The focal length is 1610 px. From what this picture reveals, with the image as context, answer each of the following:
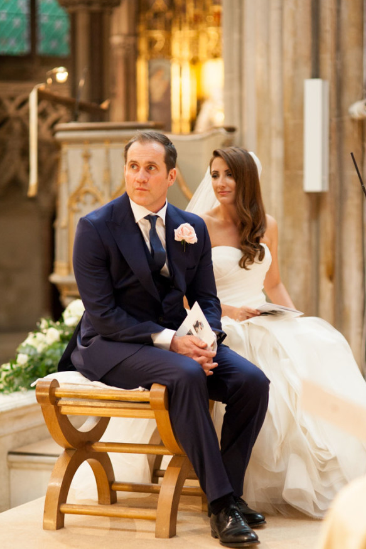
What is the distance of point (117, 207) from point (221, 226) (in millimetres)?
1947

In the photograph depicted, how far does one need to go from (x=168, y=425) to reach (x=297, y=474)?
960mm

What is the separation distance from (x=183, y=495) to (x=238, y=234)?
5.55 feet

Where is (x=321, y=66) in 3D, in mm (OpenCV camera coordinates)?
(1049, -1579, 12227)

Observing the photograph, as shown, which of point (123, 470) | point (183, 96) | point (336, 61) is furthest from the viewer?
point (183, 96)

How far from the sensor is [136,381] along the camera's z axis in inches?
248

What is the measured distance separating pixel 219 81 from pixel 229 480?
1783cm

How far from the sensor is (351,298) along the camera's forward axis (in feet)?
40.7

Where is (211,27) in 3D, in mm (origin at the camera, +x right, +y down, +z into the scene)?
(422, -3686, 24047)

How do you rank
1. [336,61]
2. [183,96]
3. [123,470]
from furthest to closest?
1. [183,96]
2. [336,61]
3. [123,470]

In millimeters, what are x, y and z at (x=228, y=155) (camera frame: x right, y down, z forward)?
(234, -615, 8341)

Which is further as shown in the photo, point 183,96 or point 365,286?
point 183,96

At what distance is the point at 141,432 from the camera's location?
7.89m

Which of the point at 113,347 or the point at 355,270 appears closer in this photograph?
the point at 113,347

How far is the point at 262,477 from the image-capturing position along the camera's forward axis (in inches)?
274

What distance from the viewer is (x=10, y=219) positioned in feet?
89.7

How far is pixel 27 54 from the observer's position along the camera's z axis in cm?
2735

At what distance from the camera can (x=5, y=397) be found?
959 cm

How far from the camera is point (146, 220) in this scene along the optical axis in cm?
674

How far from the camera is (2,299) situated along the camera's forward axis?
2758cm

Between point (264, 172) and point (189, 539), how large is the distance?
7263 mm

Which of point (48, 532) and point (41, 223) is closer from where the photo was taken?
point (48, 532)

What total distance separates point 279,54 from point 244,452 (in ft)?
21.9
